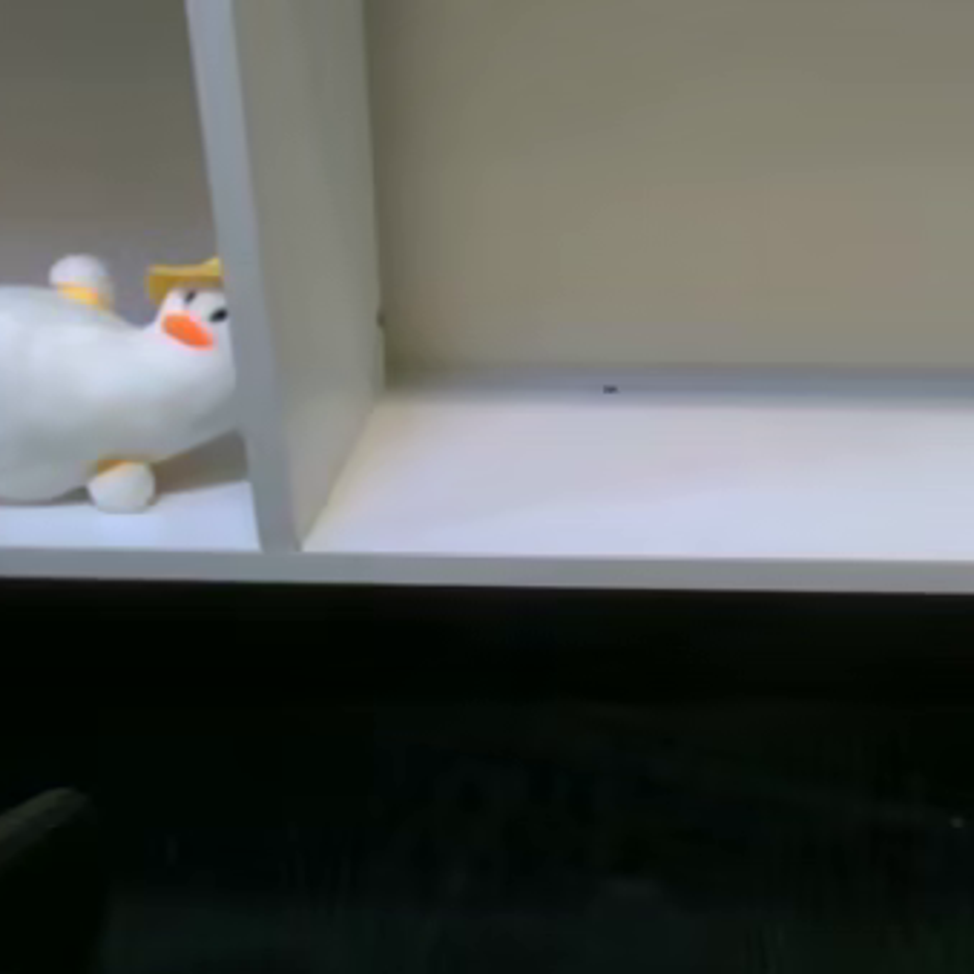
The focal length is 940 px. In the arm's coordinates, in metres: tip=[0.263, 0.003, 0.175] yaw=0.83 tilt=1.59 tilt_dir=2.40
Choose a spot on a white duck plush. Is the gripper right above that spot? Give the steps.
White duck plush: at (76, 397)
Spot straight below the gripper: below the image
Offset right in the image ≈ -0.157 m
Offset up in the image ≈ 0.209 m
Image right, in the arm's axes = (cos(yaw), sin(yaw)) = (cos(0.83), sin(0.83)) = (0.675, 0.738)
Image up, in the arm's axes = (-sin(yaw), cos(yaw)) = (-0.738, 0.675)
Move = offset right · image right + offset up · image up = -0.157 · (0.675, 0.738) + 0.209 · (-0.738, 0.675) = (-0.260, 0.025) m
Target = tip + move = (0.263, 0.003) + (-0.260, 0.025) = (0.003, 0.028) m
Distance to move = √((-0.260)² + 0.025²) = 0.261 m
Lined up (within 0.02 m)? 0.261 ≥ 0.02, so no
